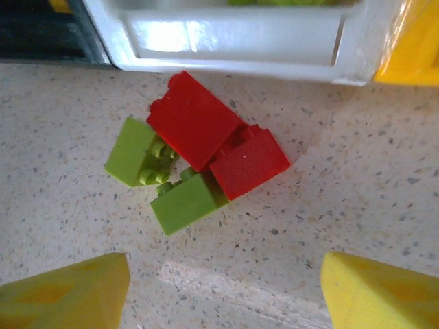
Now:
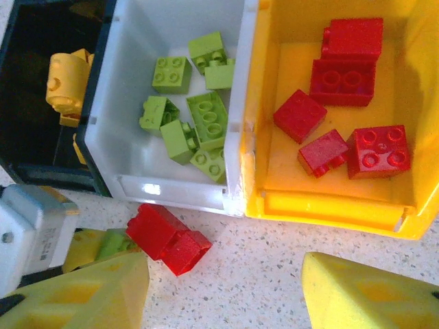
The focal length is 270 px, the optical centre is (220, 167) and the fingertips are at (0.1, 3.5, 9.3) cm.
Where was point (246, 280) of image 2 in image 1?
[347, 203]
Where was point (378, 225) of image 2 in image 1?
out of view
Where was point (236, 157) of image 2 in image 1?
out of view
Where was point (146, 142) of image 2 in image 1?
out of view
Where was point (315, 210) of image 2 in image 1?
out of view
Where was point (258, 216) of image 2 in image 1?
[406, 77]
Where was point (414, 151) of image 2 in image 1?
out of view
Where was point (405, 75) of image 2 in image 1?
out of view
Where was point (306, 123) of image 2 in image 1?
out of view
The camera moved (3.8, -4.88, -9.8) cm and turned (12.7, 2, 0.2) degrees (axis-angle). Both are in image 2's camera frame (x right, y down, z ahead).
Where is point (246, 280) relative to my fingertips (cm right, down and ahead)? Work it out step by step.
Same point in image 1: (347, 203)
Lens distortion: small
With the camera's turn undone = (347, 203) rotated by (-12.7, -2, -0.2) degrees = (343, 265)
Shift in x = 343 - 246 = 97 px
Pixels from centre = 343 - 220 = 123 px
Depth = (focal length * move right - pixels from centre * move ahead) / shift = (270 * 3.8 - 123 * (-9.8)) / 97 = (1026 - (-1205.4)) / 97 = 2231.4 / 97 = 23.0 cm
Right of the camera = (x - centre x) * depth / focal length = (246 - 220) * 23.0 / 270 = 2.2 cm
Down from the camera = (y - centre y) * depth / focal length = (280 - 167) * 23.0 / 270 = 9.6 cm
From the fingertips = (right, down, depth) - fingertips = (2.2, 9.6, 23.0) - (0.1, 3.5, 9.3) = (2.1, 6.1, 13.7) cm
Between the fingers? no
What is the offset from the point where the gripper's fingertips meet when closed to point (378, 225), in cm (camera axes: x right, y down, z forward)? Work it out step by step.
Same point in image 1: out of view, so can't triangulate
Depth by eye ≈ 18.1 cm
Right of the camera = (x - centre x) * depth / focal length = (378 - 220) * 18.1 / 270 = 10.6 cm
Down from the camera = (y - centre y) * depth / focal length = (225 - 167) * 18.1 / 270 = 3.9 cm
From the fingertips = (right, down, depth) - fingertips = (10.6, 3.9, 18.1) - (0.1, 3.5, 9.3) = (10.5, 0.4, 8.8) cm
Between the fingers? no
